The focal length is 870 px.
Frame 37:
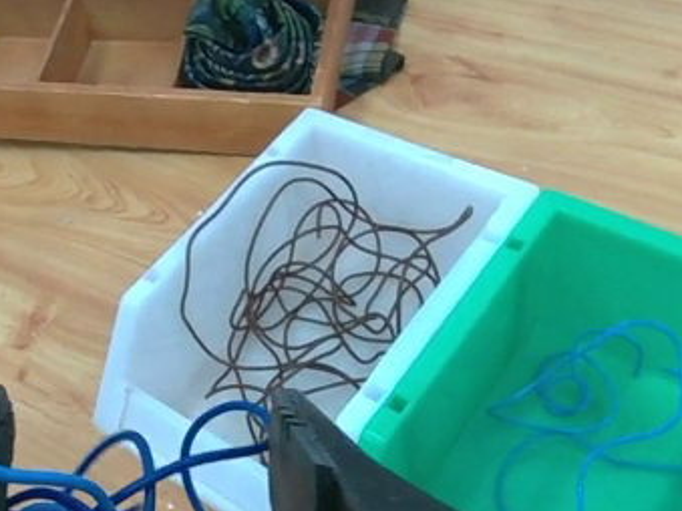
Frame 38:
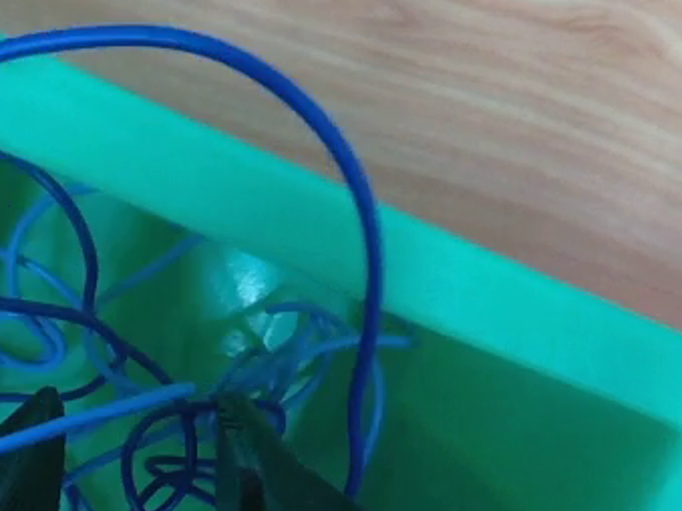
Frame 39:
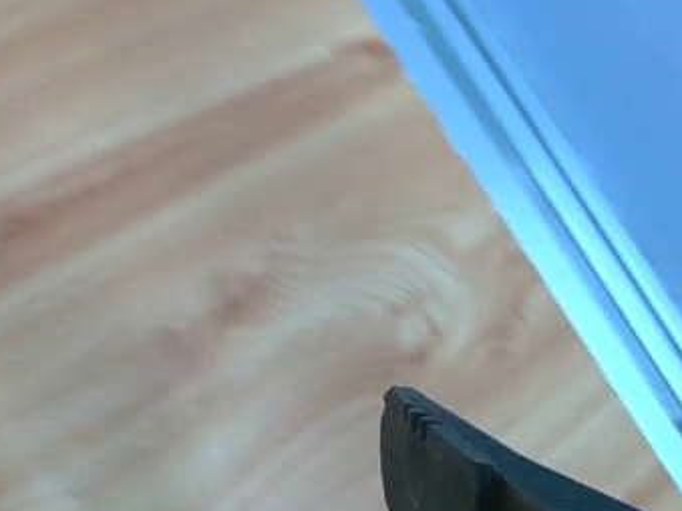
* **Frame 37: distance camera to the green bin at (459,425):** 387 mm
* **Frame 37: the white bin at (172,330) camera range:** 386 mm
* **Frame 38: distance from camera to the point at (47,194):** 145 mm
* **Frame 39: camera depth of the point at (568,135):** 387 mm
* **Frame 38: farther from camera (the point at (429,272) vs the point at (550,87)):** the point at (550,87)
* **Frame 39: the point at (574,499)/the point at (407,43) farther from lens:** the point at (407,43)
